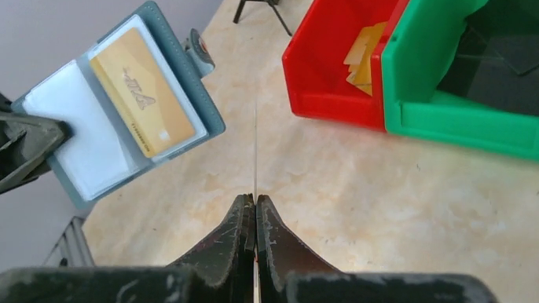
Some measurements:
Find the tan credit card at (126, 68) in the camera frame (x right, y up, z backward) and report its coordinates in centimetres.
(-10.0, 6.3, -24.5)

